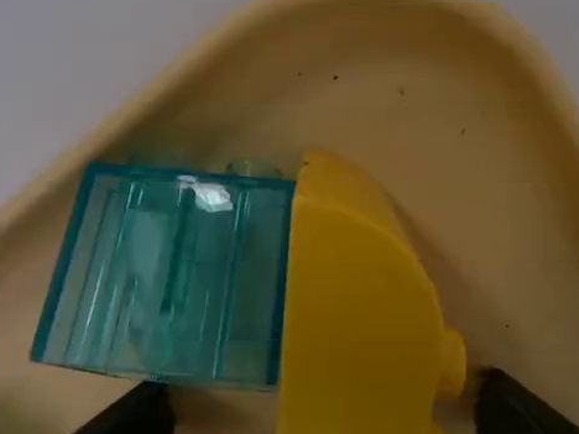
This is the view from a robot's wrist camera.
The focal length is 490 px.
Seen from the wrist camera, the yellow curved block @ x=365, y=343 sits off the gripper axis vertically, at 3.1 cm up.
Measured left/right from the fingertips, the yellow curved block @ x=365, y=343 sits 0.6 cm right.
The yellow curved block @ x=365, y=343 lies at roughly 6.3 cm from the camera.
